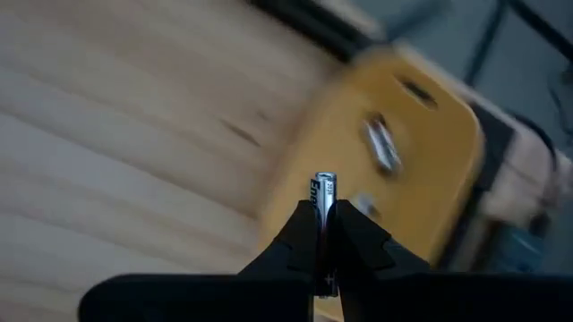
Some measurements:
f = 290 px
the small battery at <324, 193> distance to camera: 9.7 cm
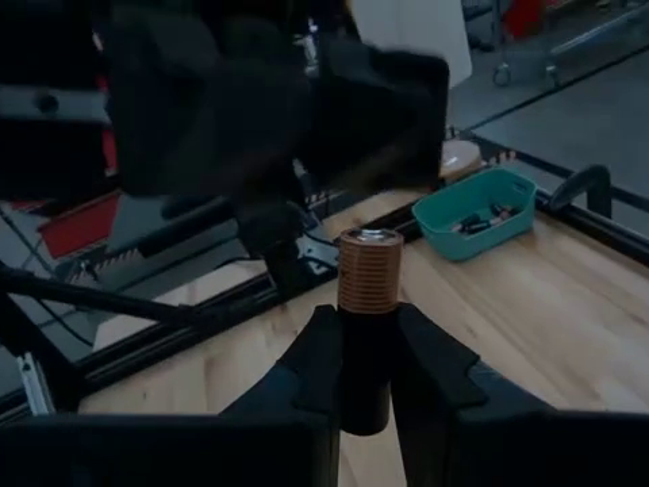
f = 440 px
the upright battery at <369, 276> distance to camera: 9.1 cm
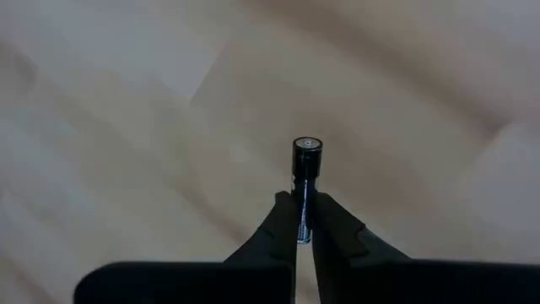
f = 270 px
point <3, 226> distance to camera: 20.5 cm
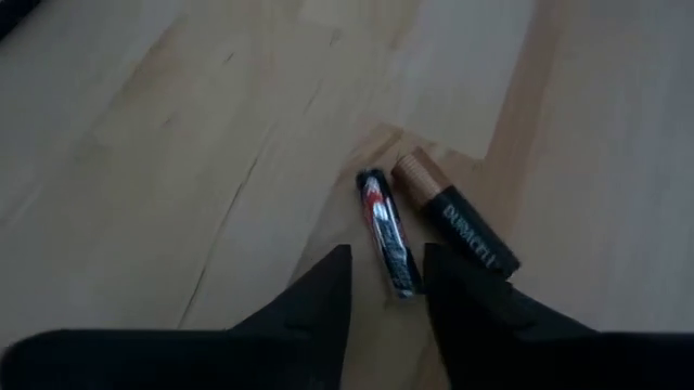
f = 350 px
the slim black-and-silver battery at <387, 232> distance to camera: 11.2 cm
